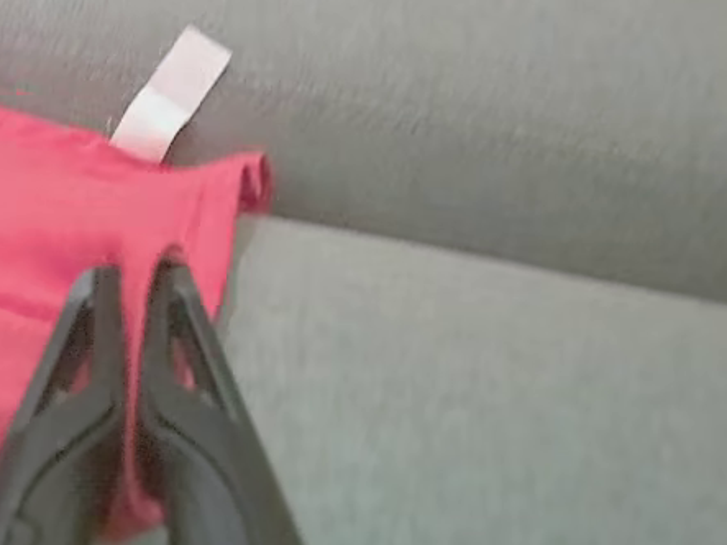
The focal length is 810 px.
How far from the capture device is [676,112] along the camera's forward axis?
391 millimetres

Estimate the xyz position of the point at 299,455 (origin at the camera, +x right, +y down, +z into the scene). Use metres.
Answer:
(-0.015, 0.043, 0.198)

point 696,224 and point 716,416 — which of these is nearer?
point 716,416

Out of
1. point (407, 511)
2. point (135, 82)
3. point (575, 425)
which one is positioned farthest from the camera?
point (135, 82)

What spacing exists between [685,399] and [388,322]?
79 millimetres

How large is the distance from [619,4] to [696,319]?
0.192 metres

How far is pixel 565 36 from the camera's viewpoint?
1.284ft

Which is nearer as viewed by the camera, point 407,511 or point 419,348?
point 407,511

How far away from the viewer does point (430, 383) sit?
0.741ft

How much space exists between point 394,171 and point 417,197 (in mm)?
16

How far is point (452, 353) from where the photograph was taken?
23.7 centimetres

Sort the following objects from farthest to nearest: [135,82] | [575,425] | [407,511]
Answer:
1. [135,82]
2. [575,425]
3. [407,511]

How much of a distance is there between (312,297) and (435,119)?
6.22 inches

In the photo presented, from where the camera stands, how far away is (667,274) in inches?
16.06

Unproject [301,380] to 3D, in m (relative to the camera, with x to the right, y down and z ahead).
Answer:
(-0.016, 0.028, 0.214)

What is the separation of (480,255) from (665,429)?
16.2cm

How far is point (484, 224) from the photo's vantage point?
1.267ft

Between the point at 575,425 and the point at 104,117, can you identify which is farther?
the point at 104,117

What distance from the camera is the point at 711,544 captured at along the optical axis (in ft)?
0.707

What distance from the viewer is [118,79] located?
357mm

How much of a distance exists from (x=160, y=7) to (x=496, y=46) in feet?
0.493

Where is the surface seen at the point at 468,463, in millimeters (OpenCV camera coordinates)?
(23, 45, 211)

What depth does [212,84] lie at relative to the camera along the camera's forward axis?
14.17 inches
